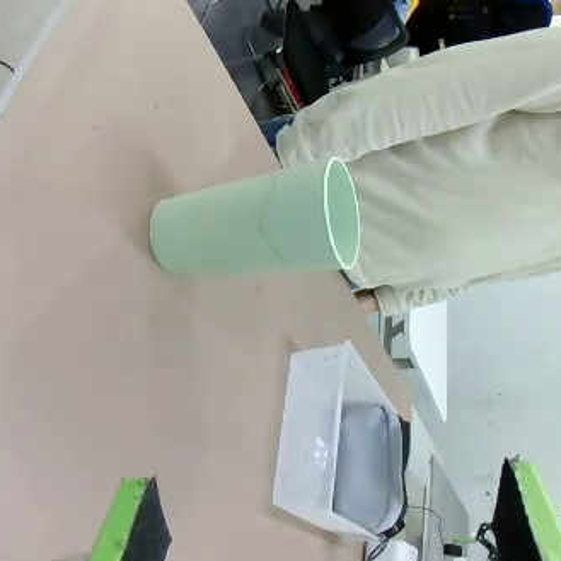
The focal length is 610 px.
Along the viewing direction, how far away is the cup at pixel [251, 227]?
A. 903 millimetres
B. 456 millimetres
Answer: B.
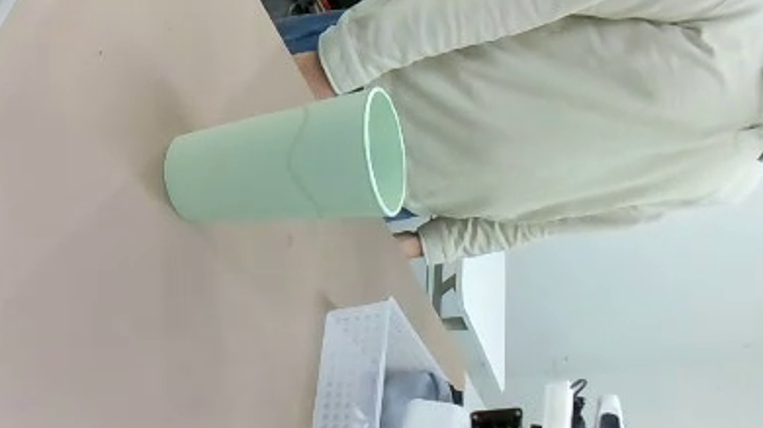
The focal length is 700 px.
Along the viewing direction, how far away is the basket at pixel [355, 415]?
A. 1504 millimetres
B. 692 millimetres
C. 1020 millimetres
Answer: B.
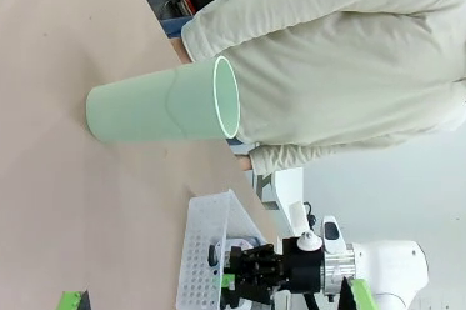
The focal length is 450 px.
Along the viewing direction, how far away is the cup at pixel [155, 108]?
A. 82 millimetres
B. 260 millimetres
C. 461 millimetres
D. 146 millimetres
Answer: C.
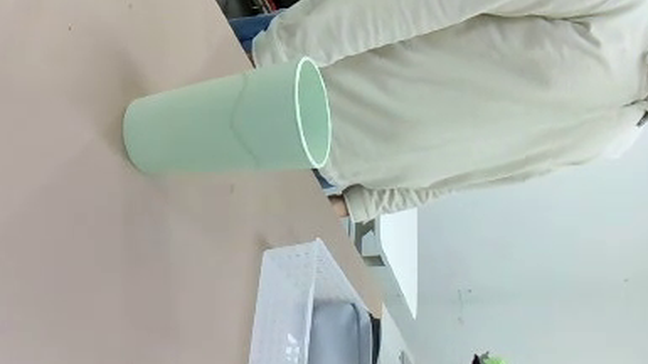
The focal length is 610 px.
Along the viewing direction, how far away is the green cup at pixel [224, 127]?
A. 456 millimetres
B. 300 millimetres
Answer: A.
